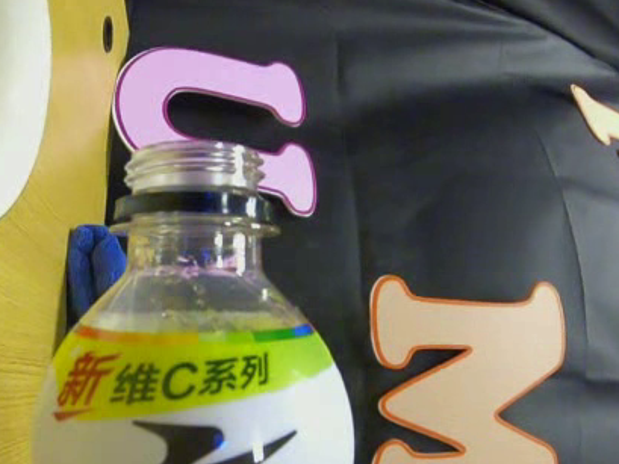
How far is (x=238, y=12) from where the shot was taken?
2.784ft

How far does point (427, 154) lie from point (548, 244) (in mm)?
275

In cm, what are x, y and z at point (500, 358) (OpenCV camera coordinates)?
(29.3, 19.2, 67.3)

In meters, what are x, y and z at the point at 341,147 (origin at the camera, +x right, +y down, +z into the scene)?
(0.057, -0.162, 0.808)

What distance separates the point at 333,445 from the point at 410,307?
0.621 meters

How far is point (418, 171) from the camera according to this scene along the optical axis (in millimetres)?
820

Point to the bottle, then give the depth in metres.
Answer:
[199,463], 0.063 metres

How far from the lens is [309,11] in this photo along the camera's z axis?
884mm

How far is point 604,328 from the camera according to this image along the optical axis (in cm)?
78.0

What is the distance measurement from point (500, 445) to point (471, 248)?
346 millimetres

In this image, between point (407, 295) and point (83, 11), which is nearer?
point (83, 11)

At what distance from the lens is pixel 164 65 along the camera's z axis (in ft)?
2.399

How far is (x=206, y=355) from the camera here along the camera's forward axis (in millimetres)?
71

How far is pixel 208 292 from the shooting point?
84mm

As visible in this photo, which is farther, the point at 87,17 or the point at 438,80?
the point at 438,80

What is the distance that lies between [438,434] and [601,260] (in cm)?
53.3

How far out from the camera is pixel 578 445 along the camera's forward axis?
0.677 metres

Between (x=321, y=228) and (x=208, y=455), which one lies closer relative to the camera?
(x=208, y=455)
